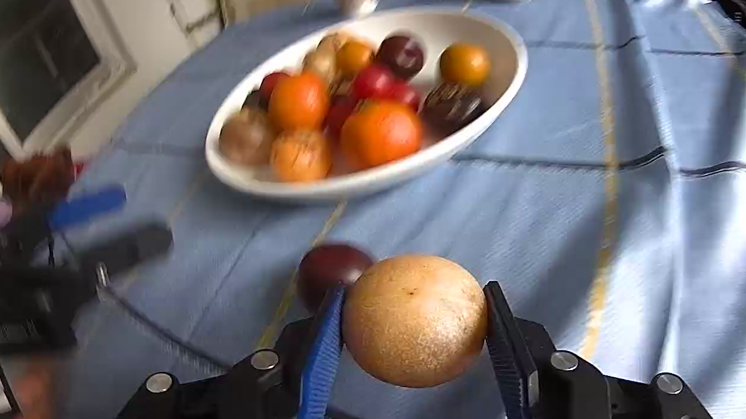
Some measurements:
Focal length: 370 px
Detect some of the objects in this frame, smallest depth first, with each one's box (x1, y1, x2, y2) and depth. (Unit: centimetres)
1. red fruit: [351, 64, 395, 99]; 21.7 cm
2. red fruit: [387, 80, 420, 112]; 23.1 cm
3. red fruit: [325, 95, 358, 143]; 23.5 cm
4. red fruit: [259, 71, 291, 106]; 25.8 cm
5. white oval bowl: [205, 8, 527, 202]; 32.7 cm

